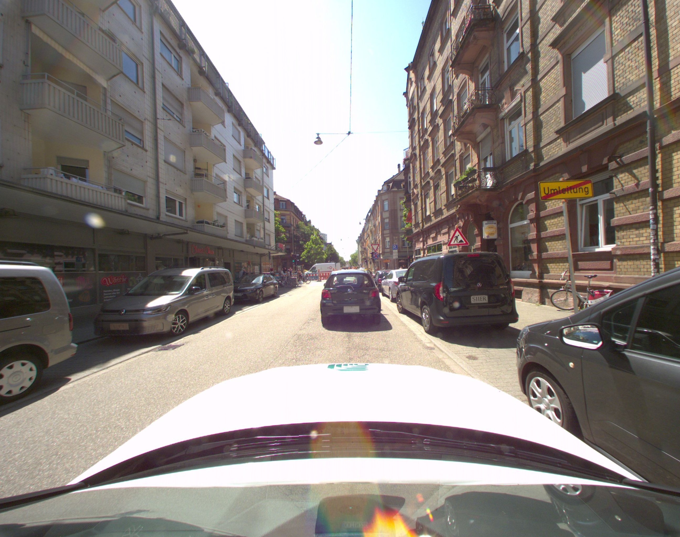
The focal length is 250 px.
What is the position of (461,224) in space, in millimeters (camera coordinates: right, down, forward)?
(6659, -2391, 14456)

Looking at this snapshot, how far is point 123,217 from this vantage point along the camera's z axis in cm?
907

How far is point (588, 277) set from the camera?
6.17 feet

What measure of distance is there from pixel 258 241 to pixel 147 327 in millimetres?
18406

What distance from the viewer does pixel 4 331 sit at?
3.28 m

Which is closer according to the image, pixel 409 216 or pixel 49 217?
pixel 49 217

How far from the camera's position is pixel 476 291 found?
18.4ft

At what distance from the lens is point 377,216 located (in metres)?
54.1

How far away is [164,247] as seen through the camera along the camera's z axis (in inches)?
538

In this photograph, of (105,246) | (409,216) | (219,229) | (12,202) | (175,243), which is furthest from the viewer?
(409,216)

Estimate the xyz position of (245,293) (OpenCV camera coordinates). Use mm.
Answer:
(-5009, 1298, 12823)

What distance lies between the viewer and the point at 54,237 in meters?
8.55

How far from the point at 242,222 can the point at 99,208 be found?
15.0 metres

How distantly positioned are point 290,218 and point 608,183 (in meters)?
59.2

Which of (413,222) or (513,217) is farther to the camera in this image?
(413,222)

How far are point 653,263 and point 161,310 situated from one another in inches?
326

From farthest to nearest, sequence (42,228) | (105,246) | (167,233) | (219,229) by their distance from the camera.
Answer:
(219,229)
(167,233)
(105,246)
(42,228)

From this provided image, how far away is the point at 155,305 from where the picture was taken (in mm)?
6558

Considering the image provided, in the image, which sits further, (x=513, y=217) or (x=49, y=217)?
(x=513, y=217)

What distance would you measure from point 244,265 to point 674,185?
976 inches

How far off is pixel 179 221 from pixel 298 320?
1100 centimetres

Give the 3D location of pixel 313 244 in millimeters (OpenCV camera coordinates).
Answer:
(-6657, -4823, 54753)

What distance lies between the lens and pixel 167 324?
656 cm
